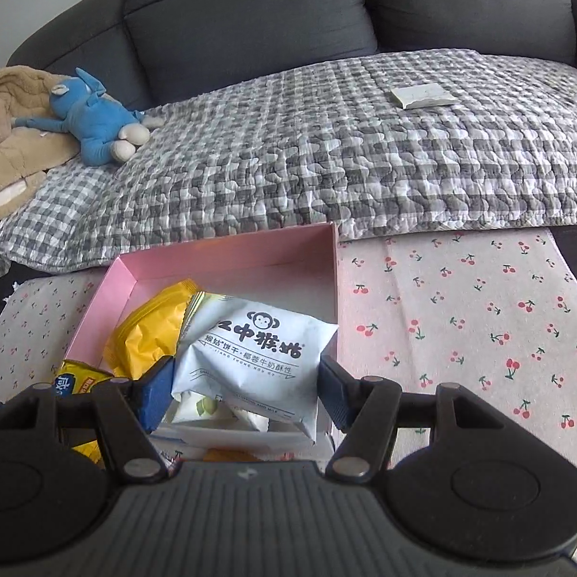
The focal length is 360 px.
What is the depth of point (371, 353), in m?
0.268
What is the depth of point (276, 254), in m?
0.356
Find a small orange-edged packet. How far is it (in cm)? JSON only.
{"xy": [149, 333], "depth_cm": 30.2}
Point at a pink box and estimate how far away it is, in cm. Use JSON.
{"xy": [287, 268], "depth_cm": 35.7}
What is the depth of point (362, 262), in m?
0.336
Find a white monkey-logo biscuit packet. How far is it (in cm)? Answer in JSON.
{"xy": [247, 354], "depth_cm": 13.6}
